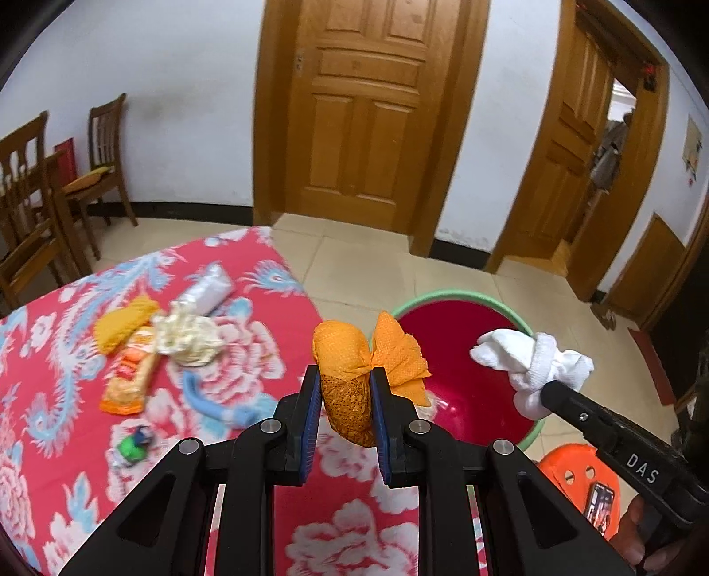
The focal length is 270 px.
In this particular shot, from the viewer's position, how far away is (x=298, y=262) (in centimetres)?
127.1

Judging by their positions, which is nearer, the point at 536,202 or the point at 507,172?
the point at 507,172

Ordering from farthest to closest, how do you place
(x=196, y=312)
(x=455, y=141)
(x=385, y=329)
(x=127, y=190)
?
(x=127, y=190) → (x=455, y=141) → (x=196, y=312) → (x=385, y=329)

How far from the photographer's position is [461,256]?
1411mm

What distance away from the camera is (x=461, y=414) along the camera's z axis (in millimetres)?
475

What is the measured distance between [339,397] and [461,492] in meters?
0.068

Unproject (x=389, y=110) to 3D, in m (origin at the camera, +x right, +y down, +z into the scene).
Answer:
(0.207, -0.976, 1.129)

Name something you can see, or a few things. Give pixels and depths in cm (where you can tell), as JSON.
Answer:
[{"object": "orange crumpled napkin", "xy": [355, 363], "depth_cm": 11.6}, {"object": "bench", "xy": [58, 420]}]

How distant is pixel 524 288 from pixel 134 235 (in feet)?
8.036

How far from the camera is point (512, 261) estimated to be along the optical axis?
5.276 ft

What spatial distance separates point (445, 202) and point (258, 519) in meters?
1.391

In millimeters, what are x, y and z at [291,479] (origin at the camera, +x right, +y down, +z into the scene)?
(-16, 51, 66)

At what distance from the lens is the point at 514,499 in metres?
0.045

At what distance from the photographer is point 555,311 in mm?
1298

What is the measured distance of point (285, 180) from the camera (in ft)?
4.797

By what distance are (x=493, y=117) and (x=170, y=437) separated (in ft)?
4.671

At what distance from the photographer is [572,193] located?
1.346 meters
